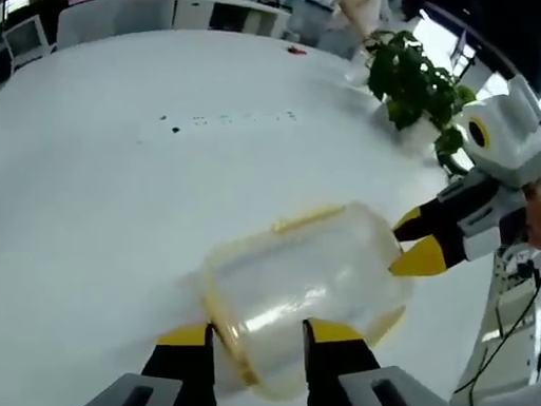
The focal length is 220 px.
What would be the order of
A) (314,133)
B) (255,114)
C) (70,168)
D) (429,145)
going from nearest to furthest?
(70,168) < (255,114) < (314,133) < (429,145)

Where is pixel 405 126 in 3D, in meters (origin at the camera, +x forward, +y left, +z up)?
(0.488, -0.356, 0.208)

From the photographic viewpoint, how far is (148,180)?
0.218m

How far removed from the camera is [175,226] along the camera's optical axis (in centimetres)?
20.3

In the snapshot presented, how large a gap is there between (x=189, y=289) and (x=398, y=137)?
2.045 ft

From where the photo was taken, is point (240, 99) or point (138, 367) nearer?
point (138, 367)

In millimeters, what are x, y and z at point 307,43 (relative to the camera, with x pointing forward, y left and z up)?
(1349, -288, 1195)

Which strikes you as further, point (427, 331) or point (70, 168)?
point (427, 331)

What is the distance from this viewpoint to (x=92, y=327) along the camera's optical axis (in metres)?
0.120

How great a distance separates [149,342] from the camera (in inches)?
5.33

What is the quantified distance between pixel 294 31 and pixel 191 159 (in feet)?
6.013

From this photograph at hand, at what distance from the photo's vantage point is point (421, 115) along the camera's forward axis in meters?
0.439

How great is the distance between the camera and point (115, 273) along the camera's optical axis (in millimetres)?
156

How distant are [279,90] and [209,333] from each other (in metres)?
0.470

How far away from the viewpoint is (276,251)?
0.736 ft

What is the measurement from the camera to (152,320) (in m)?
0.148

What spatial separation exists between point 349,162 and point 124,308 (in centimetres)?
37.7
